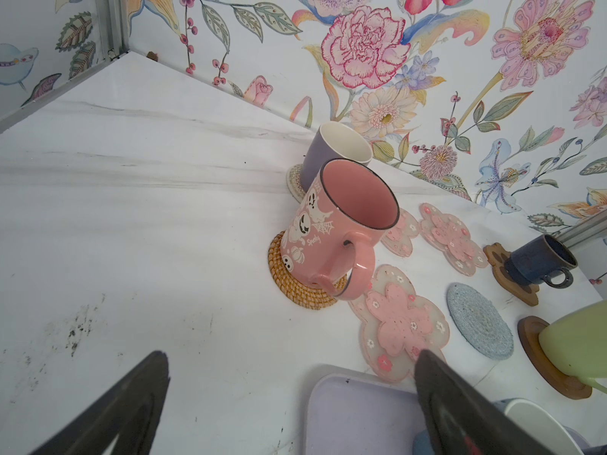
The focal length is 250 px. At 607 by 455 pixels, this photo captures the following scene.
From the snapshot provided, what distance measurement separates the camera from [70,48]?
0.40 meters

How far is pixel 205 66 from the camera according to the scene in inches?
19.88

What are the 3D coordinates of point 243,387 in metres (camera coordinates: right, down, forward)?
(-0.053, 0.130, 0.224)

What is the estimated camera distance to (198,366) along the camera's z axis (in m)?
0.22

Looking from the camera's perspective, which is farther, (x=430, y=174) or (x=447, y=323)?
(x=430, y=174)

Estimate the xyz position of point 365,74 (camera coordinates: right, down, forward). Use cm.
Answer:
(12.3, -28.7, 51.2)

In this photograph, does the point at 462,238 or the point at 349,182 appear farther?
the point at 462,238

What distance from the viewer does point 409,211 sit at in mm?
506

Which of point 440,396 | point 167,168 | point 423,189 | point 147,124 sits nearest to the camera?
point 440,396

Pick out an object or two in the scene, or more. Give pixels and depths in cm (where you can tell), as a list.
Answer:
- small navy cup (535, 260): 46.5 cm
- pink cup (328, 243): 24.2 cm
- wooden disc (539, 355): 40.0 cm
- light green cup (601, 342)
- woven rattan coaster (286, 283): 29.6 cm
- lavender cup (324, 154)

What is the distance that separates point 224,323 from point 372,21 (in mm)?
518

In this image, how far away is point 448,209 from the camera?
1.910 feet

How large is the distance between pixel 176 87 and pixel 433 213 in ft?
1.77

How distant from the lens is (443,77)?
514 millimetres

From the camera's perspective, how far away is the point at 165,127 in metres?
0.37

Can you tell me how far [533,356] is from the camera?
0.40 m

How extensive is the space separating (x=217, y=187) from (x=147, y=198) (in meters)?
0.09

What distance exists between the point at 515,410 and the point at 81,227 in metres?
0.40
